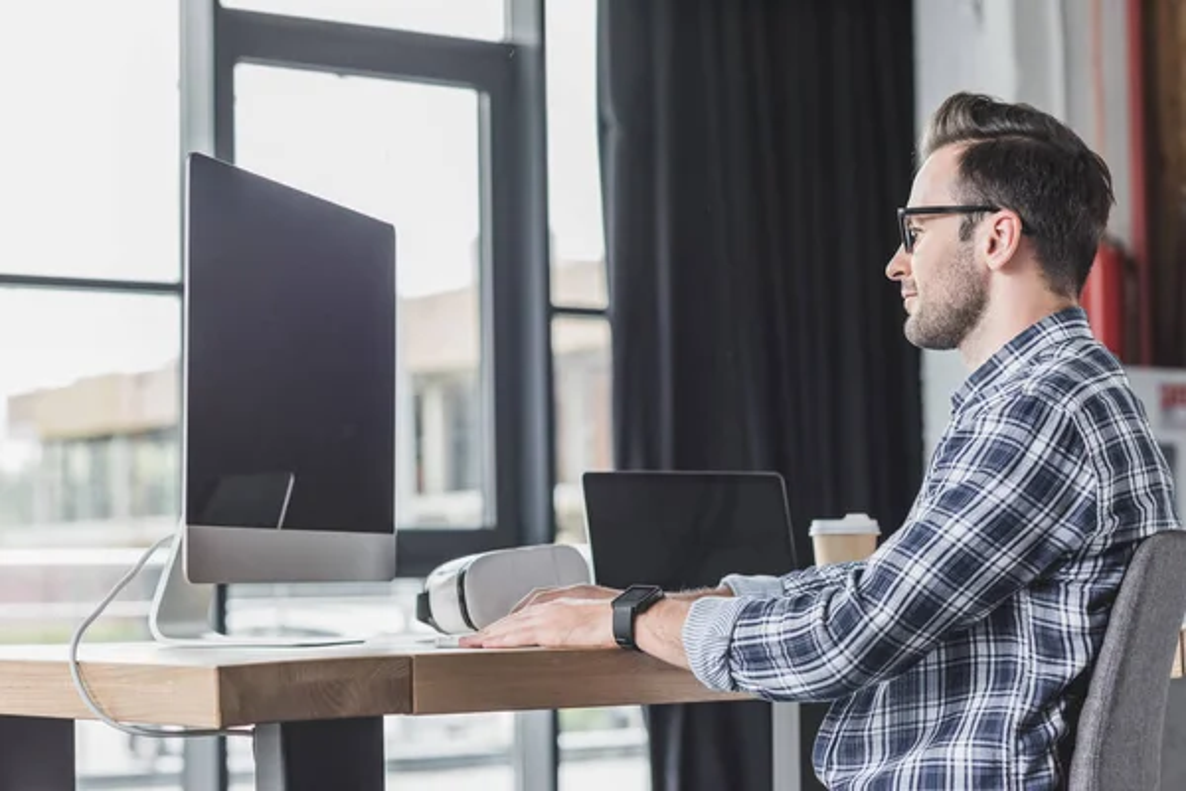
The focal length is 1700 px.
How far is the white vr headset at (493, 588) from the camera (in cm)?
203.1
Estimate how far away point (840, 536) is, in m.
2.520
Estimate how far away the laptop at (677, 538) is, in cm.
275.0
